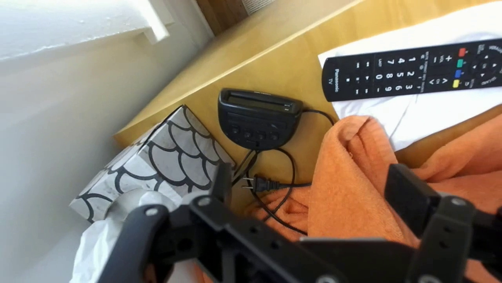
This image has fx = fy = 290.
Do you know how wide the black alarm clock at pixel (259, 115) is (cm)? 9.3 cm
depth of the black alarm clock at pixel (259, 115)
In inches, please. 12.8 in
